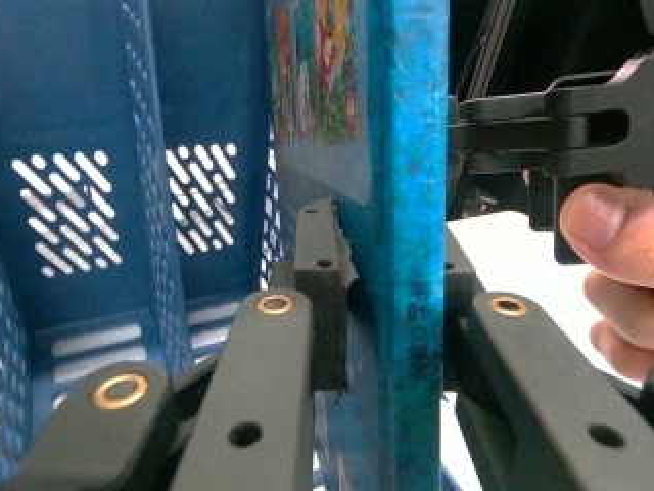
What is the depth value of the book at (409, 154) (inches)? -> 2.7
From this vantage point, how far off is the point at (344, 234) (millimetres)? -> 101
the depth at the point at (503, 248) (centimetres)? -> 53.1
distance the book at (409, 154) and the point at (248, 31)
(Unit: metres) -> 0.239
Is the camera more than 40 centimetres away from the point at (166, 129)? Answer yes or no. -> no
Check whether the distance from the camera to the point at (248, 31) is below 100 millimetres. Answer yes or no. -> no
